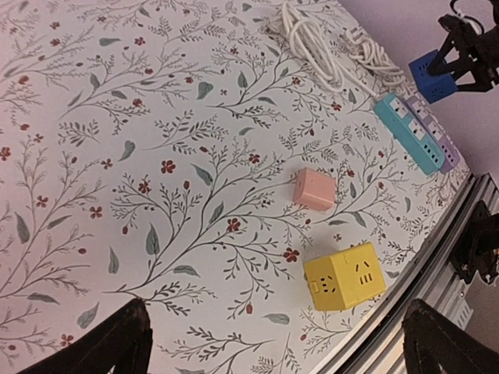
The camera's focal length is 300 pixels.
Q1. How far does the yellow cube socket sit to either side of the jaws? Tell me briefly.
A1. 6.9 cm right, more or less.

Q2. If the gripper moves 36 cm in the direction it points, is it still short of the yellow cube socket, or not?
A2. no

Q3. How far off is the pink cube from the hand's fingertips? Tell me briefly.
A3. About 25.9 cm from the pink cube.

